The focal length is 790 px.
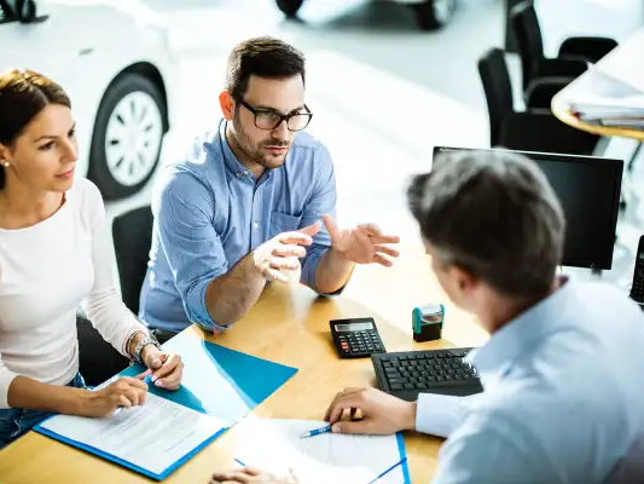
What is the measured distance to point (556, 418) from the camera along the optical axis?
3.92 feet

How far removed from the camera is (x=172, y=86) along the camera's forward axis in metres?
4.61

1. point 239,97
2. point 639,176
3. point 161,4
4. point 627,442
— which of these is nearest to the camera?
point 627,442

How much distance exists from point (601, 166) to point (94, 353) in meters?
1.52

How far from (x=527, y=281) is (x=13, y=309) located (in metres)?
1.29

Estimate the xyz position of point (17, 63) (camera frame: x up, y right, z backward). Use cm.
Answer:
(83, -142, -366)

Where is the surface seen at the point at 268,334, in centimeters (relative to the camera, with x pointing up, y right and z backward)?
(-24, -14, -207)

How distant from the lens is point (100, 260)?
7.12 feet

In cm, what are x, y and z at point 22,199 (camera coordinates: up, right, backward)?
(11, -74, -195)

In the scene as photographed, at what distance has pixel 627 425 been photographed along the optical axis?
4.02 feet

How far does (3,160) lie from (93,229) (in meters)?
0.33

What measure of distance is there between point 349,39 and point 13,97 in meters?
6.10

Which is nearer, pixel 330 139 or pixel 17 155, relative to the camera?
pixel 17 155

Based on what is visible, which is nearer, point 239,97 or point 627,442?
point 627,442

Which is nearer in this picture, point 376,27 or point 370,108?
point 370,108

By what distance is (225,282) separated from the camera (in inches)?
81.0

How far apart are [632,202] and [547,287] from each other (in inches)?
136

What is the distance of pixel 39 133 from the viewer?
1.89 meters

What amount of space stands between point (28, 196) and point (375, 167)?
126 inches

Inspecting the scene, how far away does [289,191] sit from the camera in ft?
7.86

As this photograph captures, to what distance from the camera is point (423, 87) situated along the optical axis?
632 centimetres

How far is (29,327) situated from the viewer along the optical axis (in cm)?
200

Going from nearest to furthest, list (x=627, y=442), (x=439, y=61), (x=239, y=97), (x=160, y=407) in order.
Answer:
(x=627, y=442)
(x=160, y=407)
(x=239, y=97)
(x=439, y=61)
